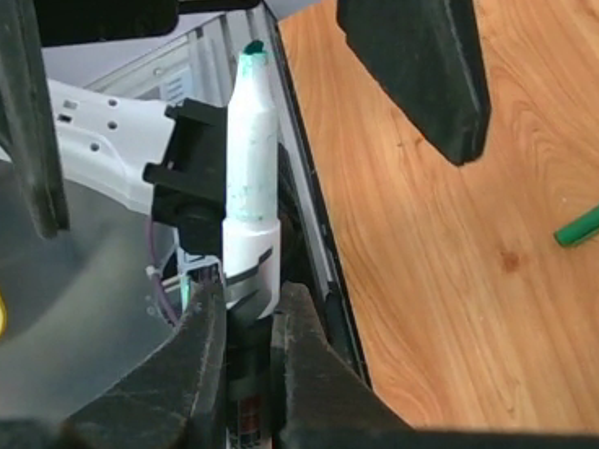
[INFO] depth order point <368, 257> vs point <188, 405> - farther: point <368, 257>
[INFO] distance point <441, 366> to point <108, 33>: 34.9 centimetres
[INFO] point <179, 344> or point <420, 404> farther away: point <420, 404>
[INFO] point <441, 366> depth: 46.0 centimetres
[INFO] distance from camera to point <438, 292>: 48.7 centimetres
